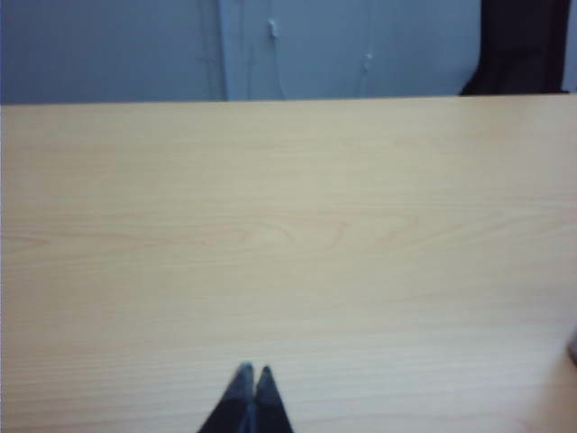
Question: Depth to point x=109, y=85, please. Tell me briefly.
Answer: About 1.83 m from the camera.

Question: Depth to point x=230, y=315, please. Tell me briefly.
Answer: About 0.30 m from the camera.

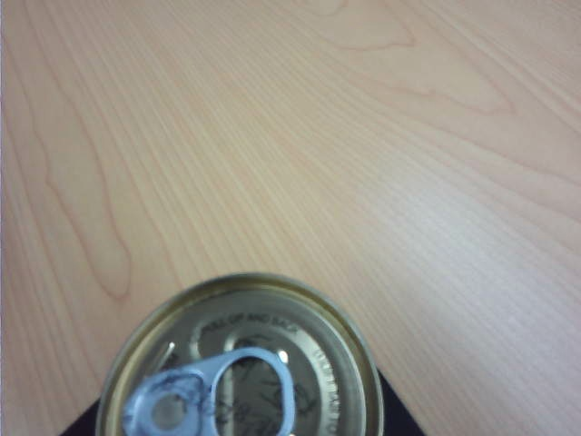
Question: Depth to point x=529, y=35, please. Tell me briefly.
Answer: About 0.25 m from the camera.

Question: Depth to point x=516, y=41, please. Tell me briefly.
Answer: About 0.25 m from the camera.

